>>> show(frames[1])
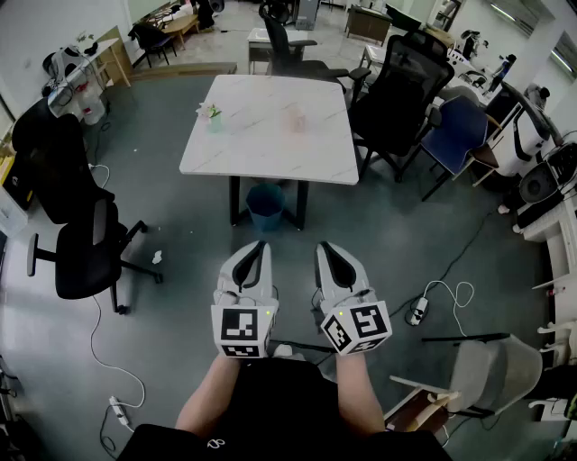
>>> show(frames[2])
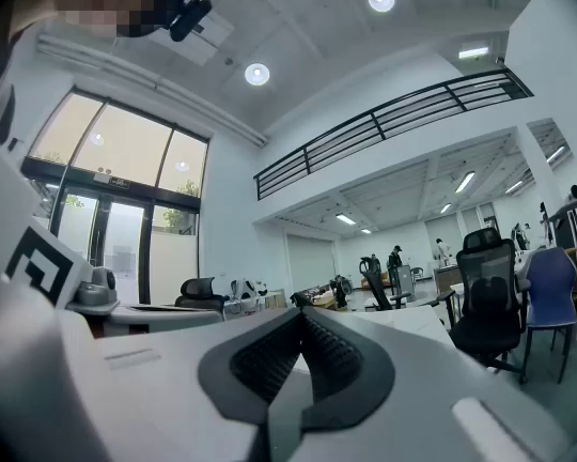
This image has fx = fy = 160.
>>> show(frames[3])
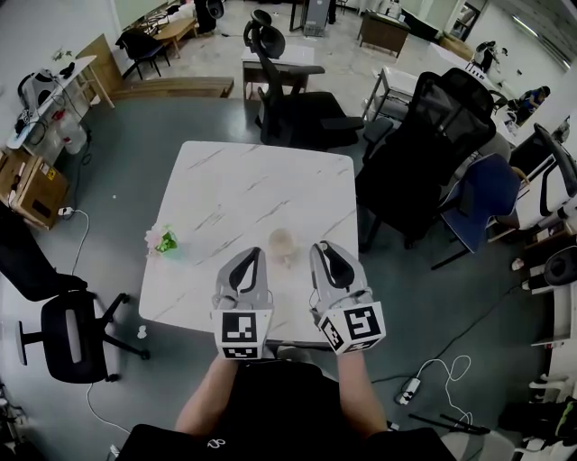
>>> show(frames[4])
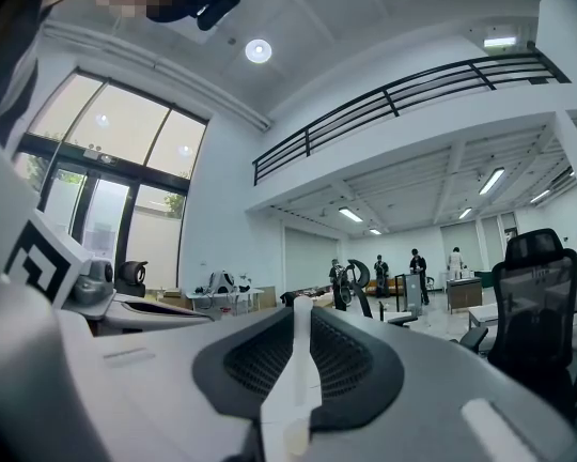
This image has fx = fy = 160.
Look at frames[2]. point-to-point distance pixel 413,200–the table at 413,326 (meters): 4.4
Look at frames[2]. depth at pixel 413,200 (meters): 3.7
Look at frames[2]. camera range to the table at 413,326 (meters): 0.6
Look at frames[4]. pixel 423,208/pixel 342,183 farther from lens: pixel 423,208
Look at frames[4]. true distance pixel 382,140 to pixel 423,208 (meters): 3.3
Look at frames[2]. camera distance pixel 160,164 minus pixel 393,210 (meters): -1.7
